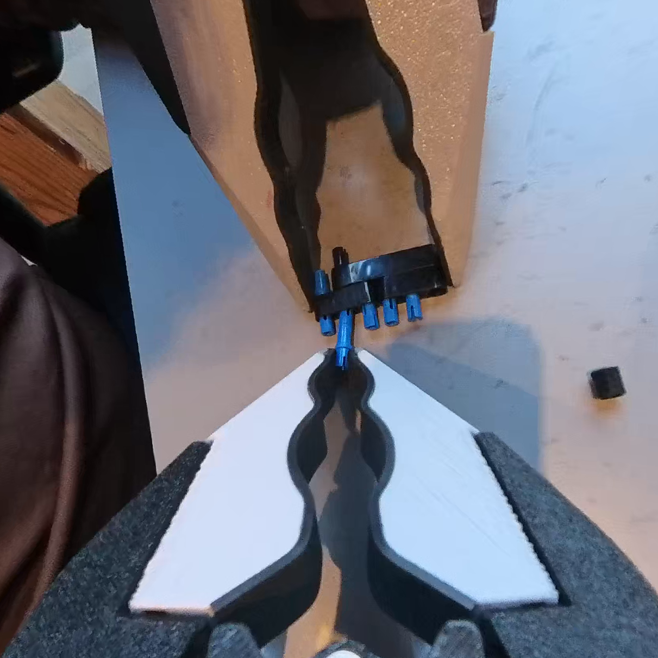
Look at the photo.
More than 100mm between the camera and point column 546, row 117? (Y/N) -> Y.
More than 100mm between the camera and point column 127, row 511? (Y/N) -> N.
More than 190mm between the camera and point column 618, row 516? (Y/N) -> N.
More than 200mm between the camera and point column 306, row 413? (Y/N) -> N.
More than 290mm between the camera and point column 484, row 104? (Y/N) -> N.
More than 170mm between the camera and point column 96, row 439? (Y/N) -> Y.
